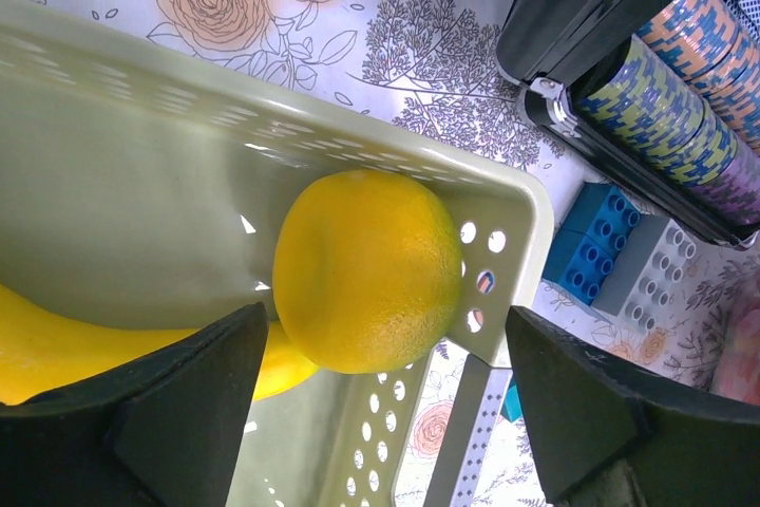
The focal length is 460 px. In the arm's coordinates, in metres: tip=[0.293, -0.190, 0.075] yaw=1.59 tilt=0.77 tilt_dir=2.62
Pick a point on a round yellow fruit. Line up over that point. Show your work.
Round yellow fruit: at (367, 258)
Where the gripper would land: (384, 315)
Error right in the image: about -0.006 m
Error up in the image: about 0.020 m
Image right, in the arm's axes = (cos(yaw), sin(yaw)) = (cos(1.59), sin(1.59)) = (-0.019, 1.000)
Image up, in the arm's axes = (-sin(yaw), cos(yaw)) = (-1.000, -0.019)
Move = error right * image right + error up * image up = -0.006 * (-0.019, 1.000) + 0.020 * (-1.000, -0.019) = (-0.020, -0.006) m
Target = tip + move = (0.293, -0.190) + (-0.020, -0.006) = (0.273, -0.196) m
Length of the move = sqrt((-0.020)^2 + (-0.006)^2) = 0.021 m
Lined up already (within 0.02 m)? 0.021 >= 0.02, so no
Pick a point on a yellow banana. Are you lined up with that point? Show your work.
Yellow banana: at (20, 351)
Where the gripper would land: (384, 315)
Error right in the image: about -0.104 m
Error up in the image: about -0.003 m
Image right, in the arm's axes = (cos(yaw), sin(yaw)) = (cos(1.59), sin(1.59)) = (-0.019, 1.000)
Image up, in the arm's axes = (-sin(yaw), cos(yaw)) = (-1.000, -0.019)
Move = error right * image right + error up * image up = -0.104 * (-0.019, 1.000) + (-0.003) * (-1.000, -0.019) = (0.005, -0.104) m
Target = tip + move = (0.293, -0.190) + (0.005, -0.104) = (0.298, -0.294) m
Length of the move = sqrt(0.005^2 + (-0.104)^2) = 0.104 m
Lined up (within 0.02 m)? 0.104 >= 0.02, so no
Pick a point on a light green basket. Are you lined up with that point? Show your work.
Light green basket: at (132, 158)
Where the gripper would land: (384, 315)
Error right in the image: about -0.070 m
Error up in the image: about 0.050 m
Image right, in the arm's axes = (cos(yaw), sin(yaw)) = (cos(1.59), sin(1.59)) = (-0.019, 1.000)
Image up, in the arm's axes = (-sin(yaw), cos(yaw)) = (-1.000, -0.019)
Move = error right * image right + error up * image up = -0.070 * (-0.019, 1.000) + 0.050 * (-1.000, -0.019) = (-0.049, -0.071) m
Target = tip + move = (0.293, -0.190) + (-0.049, -0.071) = (0.244, -0.261) m
Length of the move = sqrt((-0.049)^2 + (-0.071)^2) = 0.086 m
Lined up (within 0.02 m)? 0.086 >= 0.02, so no
